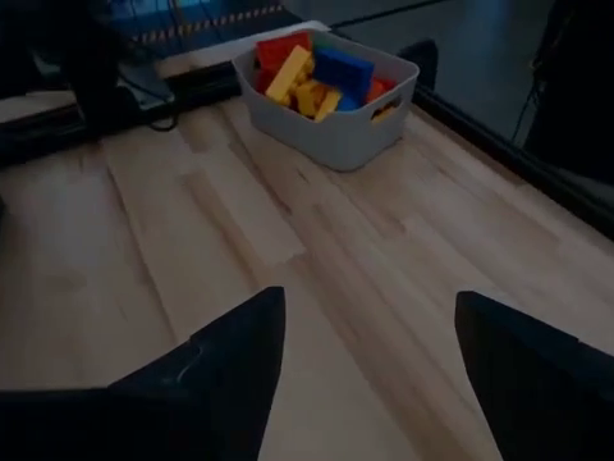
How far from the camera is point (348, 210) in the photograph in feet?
1.405

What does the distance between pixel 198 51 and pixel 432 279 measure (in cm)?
56.9

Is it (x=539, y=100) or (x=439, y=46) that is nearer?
(x=539, y=100)

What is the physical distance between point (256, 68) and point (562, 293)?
1.386ft

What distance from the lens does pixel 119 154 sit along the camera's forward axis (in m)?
0.527

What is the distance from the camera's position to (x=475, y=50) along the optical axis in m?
2.657

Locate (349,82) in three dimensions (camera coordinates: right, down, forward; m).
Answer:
(0.047, -0.159, 0.445)

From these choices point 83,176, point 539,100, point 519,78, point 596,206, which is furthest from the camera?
point 519,78

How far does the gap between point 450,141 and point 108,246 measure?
1.313ft

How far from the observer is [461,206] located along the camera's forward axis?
16.58 inches

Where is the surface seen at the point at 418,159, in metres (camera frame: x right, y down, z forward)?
(0.132, -0.083, 0.480)

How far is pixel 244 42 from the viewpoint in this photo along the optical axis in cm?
73.4

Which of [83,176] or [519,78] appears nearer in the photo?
[83,176]

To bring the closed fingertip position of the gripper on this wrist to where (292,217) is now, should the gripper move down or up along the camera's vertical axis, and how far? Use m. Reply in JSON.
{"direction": "up", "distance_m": 0.033}

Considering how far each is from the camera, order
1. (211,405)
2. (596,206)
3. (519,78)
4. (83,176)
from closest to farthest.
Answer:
(211,405), (596,206), (83,176), (519,78)

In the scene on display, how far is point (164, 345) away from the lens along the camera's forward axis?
1.111ft

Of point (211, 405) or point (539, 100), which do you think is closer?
point (211, 405)

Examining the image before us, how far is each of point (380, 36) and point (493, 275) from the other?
2898mm

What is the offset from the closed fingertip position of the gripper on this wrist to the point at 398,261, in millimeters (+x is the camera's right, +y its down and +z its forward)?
(66, 10, 269)

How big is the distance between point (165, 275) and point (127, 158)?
8.08 inches

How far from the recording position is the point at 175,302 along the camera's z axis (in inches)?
14.42

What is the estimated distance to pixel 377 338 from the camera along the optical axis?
0.326m

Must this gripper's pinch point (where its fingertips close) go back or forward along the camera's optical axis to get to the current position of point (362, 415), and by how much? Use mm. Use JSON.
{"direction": "forward", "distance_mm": 179}

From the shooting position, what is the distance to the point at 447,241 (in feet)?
1.278

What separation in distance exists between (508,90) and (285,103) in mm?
2244

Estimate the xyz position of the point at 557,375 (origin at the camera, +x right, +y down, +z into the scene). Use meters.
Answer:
(0.040, 0.023, 0.064)

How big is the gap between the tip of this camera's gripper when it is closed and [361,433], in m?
0.209
